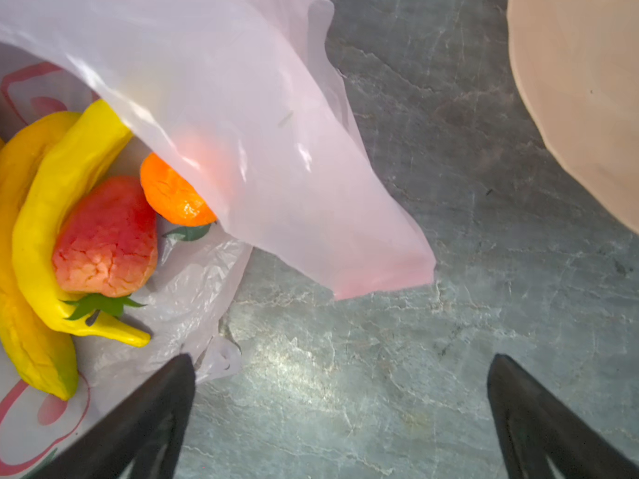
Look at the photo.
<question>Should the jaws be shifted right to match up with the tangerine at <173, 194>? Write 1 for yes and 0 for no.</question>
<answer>0</answer>
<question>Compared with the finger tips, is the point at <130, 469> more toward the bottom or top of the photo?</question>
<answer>bottom</answer>
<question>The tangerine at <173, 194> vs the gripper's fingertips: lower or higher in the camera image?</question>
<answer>higher</answer>
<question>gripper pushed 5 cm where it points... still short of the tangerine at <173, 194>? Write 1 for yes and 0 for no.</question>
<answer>1</answer>
